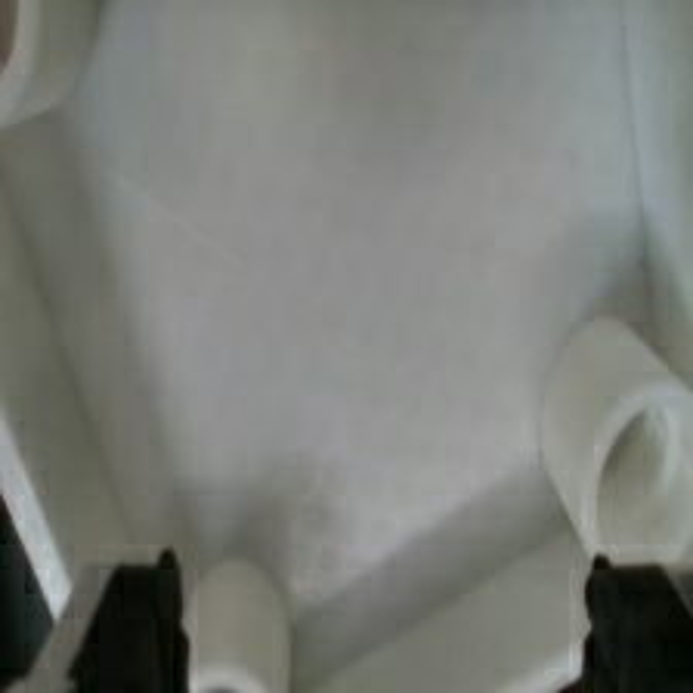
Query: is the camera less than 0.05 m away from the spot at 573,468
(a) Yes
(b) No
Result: (b) No
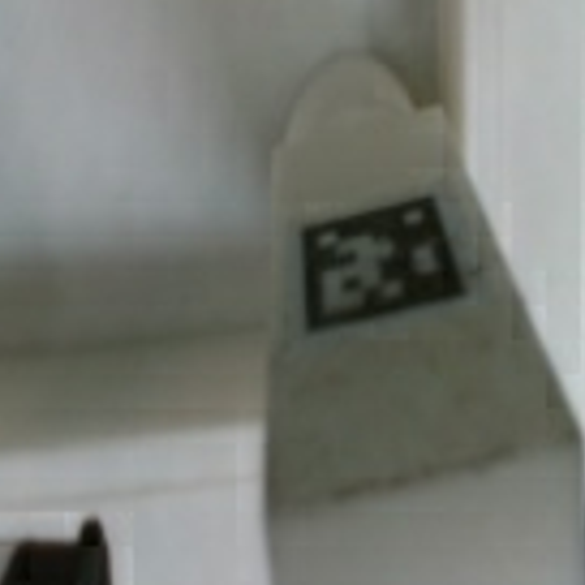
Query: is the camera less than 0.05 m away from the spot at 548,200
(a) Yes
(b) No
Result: (b) No
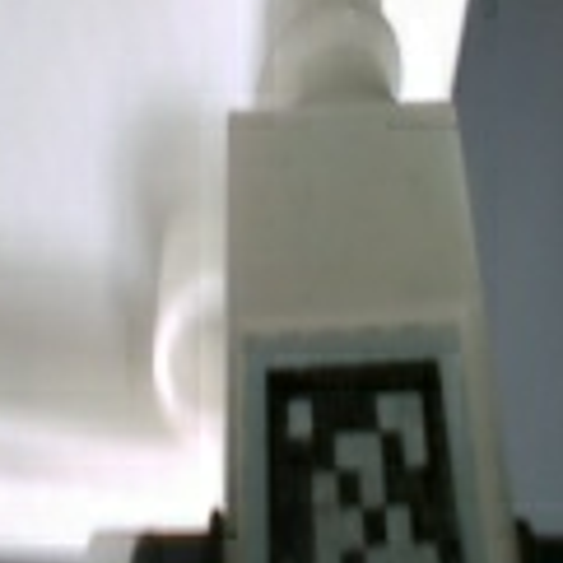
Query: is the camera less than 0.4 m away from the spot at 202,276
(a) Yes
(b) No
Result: (a) Yes
